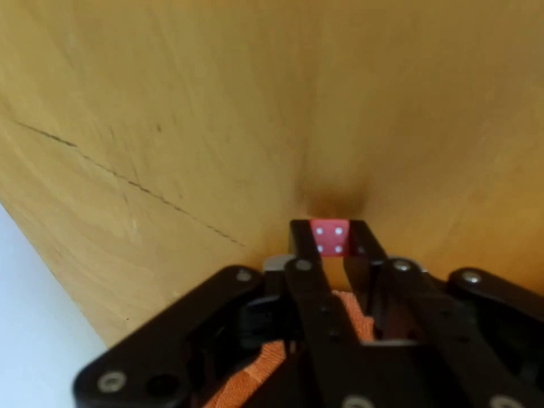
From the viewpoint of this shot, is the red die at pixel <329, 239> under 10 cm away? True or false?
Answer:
false
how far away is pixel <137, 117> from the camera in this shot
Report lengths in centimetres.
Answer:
about 14.7 cm
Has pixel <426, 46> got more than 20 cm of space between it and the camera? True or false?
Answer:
false
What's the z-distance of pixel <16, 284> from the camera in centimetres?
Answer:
about 64.7 cm
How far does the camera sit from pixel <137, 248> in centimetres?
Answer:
about 21.4 cm
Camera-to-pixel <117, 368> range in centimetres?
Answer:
about 8.3 cm
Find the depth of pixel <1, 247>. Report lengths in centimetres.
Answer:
about 66.8 cm
